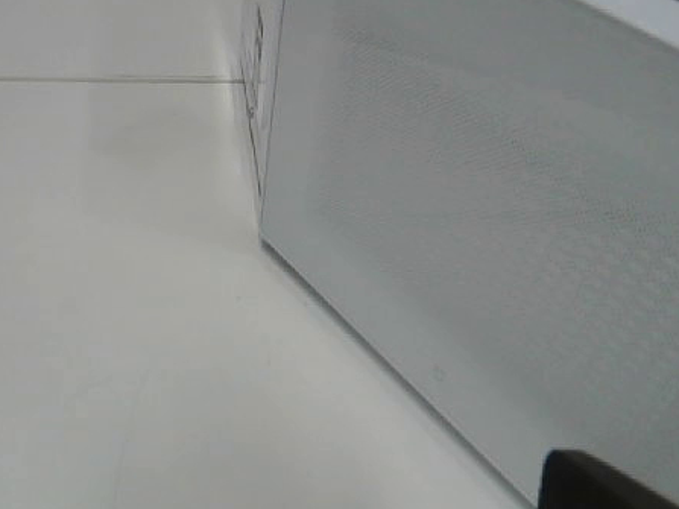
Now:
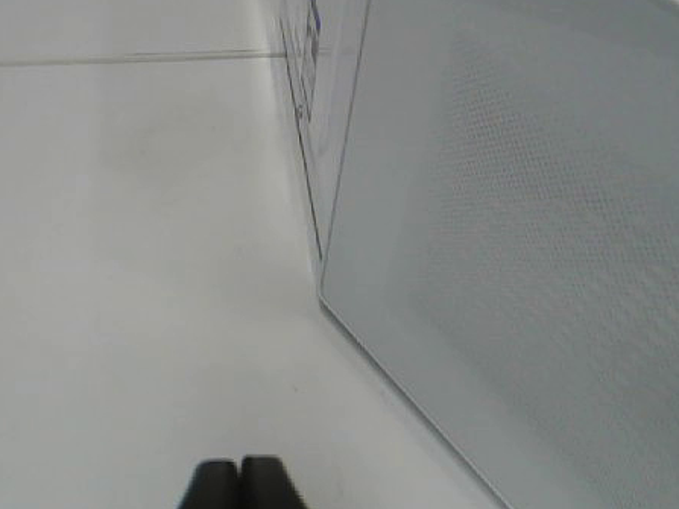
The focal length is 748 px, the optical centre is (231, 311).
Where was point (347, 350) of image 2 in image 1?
[280, 275]
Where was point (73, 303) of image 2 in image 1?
[65, 239]
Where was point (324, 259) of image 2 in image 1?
[263, 200]
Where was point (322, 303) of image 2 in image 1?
[263, 239]
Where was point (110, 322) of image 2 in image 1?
[94, 252]
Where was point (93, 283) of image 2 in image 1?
[81, 226]
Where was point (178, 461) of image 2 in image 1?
[144, 342]
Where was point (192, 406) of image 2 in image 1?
[156, 308]
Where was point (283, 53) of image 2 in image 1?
[241, 79]
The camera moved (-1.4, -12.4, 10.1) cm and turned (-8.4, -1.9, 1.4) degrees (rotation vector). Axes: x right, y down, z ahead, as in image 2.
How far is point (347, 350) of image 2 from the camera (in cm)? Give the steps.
In image 1: (280, 275)
Lens distortion: small
Without the rotation = (280, 275) rotated by (8.4, 1.9, -1.4) degrees = (304, 162)
Shift in y = 162 − 350 = -188 px
Pixels from centre = 162 − 311 = -149 px
Depth = (focal length × move down − pixels from centre × move ahead) ÷ shift = (748 × (-12.4) − (-149) × 10.1) ÷ (-188) = (-9275.2 − (-1504.9)) ÷ (-188) = -7770.3 ÷ (-188) = 41.3 cm
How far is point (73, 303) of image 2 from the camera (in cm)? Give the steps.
In image 1: (65, 239)
Lens distortion: small
Without the rotation = (65, 239) rotated by (8.4, 1.9, -1.4) degrees = (84, 131)
Shift in y = 131 − 303 = -172 px
Pixels from centre = 131 − 311 = -180 px
Depth = (focal length × move down − pixels from centre × move ahead) ÷ shift = (748 × (-12.4) − (-180) × 10.1) ÷ (-172) = (-9275.2 − (-1818)) ÷ (-172) = -7457.2 ÷ (-172) = 43.4 cm
